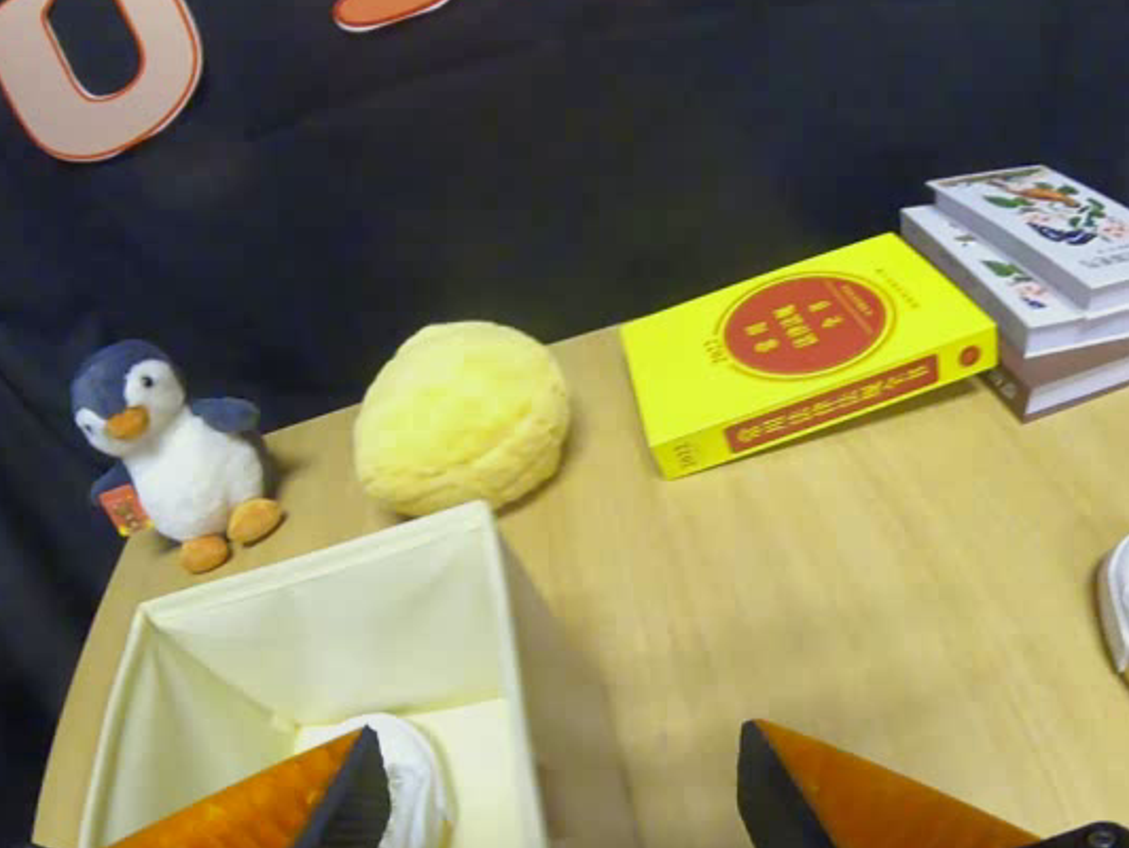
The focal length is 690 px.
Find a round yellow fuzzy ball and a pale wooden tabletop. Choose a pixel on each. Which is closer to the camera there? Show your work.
Round yellow fuzzy ball: at (462, 414), depth ≈ 45.7 cm
Pale wooden tabletop: at (935, 579), depth ≈ 35.8 cm
Depths: 35.8 < 45.7
Closer: pale wooden tabletop
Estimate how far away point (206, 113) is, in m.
0.57
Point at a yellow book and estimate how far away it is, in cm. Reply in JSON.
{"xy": [803, 350], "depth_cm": 47.2}
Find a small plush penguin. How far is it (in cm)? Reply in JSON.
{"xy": [172, 452], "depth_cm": 53.3}
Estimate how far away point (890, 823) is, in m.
0.09
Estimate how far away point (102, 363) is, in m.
0.48
